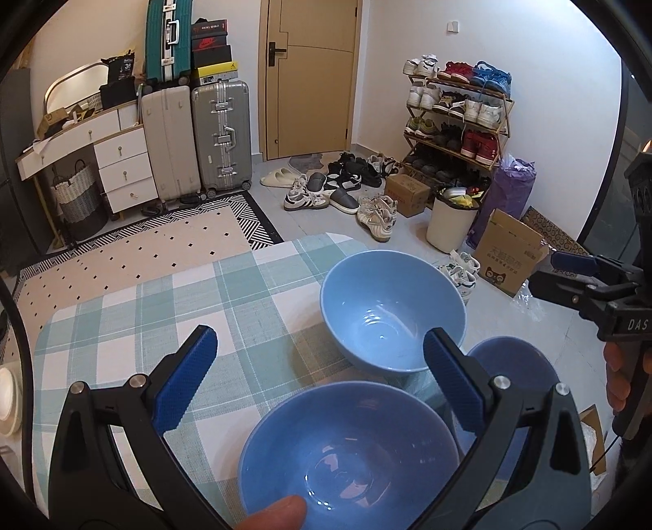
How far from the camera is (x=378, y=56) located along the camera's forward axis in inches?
85.84

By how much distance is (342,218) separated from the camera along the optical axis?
5.890 feet

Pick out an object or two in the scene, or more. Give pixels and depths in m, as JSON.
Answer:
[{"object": "checked desk", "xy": [135, 310], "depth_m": 0.382}]

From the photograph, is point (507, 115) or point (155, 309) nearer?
point (155, 309)

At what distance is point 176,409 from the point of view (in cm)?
6.9

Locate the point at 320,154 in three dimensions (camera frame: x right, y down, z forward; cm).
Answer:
(1.8, -124.9, 288.3)

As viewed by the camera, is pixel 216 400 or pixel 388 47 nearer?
pixel 216 400

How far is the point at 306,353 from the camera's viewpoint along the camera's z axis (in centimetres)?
36.0

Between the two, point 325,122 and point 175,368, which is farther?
point 325,122

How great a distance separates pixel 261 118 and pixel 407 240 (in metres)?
1.949

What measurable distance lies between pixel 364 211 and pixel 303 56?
1902mm

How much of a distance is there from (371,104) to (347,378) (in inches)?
120.95

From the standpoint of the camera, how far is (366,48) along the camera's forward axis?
2263 millimetres

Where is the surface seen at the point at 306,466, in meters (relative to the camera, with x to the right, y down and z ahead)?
(-0.014, 0.238, 0.209)

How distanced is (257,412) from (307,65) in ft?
9.620

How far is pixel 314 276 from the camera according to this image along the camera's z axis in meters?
0.489

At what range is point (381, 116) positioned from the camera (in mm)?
2507

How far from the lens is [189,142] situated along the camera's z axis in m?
1.545
